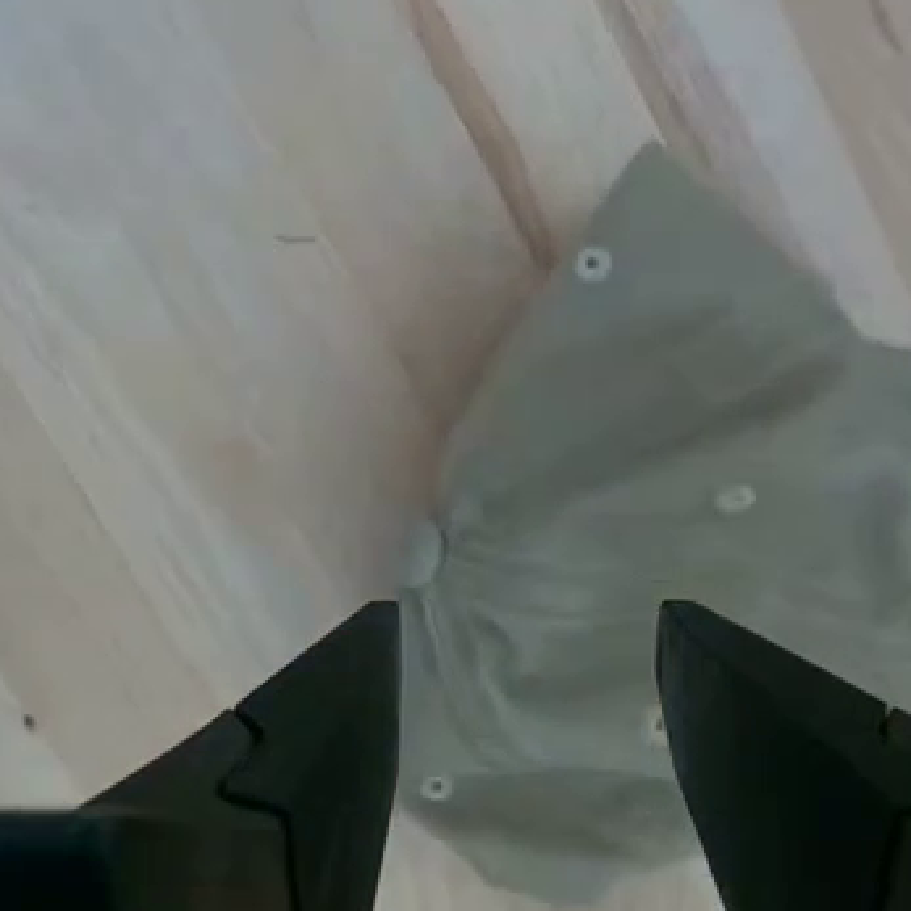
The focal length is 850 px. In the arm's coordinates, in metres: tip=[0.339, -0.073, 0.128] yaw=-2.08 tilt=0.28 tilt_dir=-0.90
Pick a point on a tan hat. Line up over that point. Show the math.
Tan hat: pixel (836, 578)
Going straight down, the gripper lands at: (453, 532)
Error right in the image ≈ 0.089 m
Error up in the image ≈ -0.012 m
Image right, in the arm's axes = (cos(yaw), sin(yaw)) = (cos(-2.08), sin(-2.08)) = (-0.487, -0.873)
Image up, in the arm's axes = (-sin(yaw), cos(yaw)) = (0.873, -0.487)
Move = error right * image right + error up * image up = 0.089 * (-0.487, -0.873) + (-0.012) * (0.873, -0.487) = (-0.054, -0.072) m
New position = tip + move = (0.339, -0.073) + (-0.054, -0.072) = (0.285, -0.145) m
Length of the move = sqrt((-0.054)^2 + (-0.072)^2) = 0.090 m
Lined up to begin with (within 0.02 m)? 0.090 >= 0.02, so no
